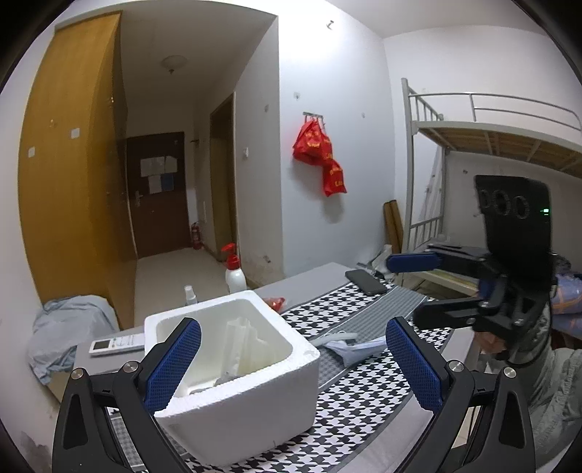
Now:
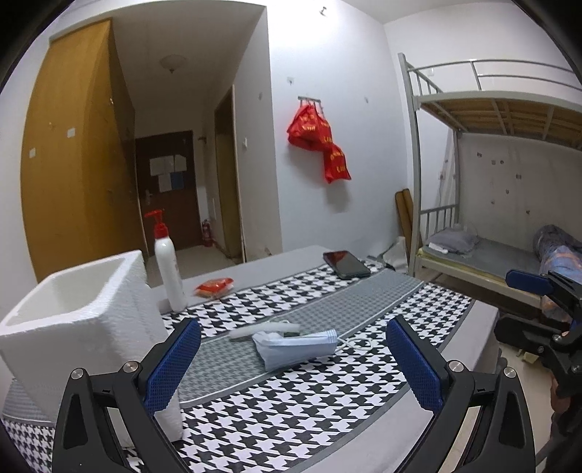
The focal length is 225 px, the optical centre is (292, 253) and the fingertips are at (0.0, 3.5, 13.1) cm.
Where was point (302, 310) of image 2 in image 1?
[349, 322]
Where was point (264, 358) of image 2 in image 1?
[345, 359]
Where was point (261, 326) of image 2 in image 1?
[330, 336]
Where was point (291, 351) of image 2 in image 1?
[365, 352]
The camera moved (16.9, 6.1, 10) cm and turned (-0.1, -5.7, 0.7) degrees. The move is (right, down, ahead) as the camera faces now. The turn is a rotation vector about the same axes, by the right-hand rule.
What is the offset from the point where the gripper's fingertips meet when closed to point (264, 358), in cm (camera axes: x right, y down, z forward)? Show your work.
In image 1: (345, 359)
Lens distortion: too large to triangulate
Depth ≈ 25.1 cm
Right of the camera ≈ -3.5 cm
Down from the camera ≈ 12.7 cm
From the fingertips = (right, down, depth) - fingertips = (-3.5, 12.7, 25.1) - (0.0, 3.5, 13.1) = (-3.5, 9.2, 12.0) cm
If I closed now, would that point be between the fingertips? no
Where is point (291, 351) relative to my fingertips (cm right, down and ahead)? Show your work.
In image 1: (365, 352)
Lens distortion: too large to triangulate
Depth ≈ 24.7 cm
Right of the camera ≈ -0.1 cm
Down from the camera ≈ 11.5 cm
From the fingertips = (right, down, depth) - fingertips = (-0.1, 11.5, 24.7) - (0.0, 3.5, 13.1) = (-0.1, 8.0, 11.6) cm
If I closed now, would that point be between the fingertips? no
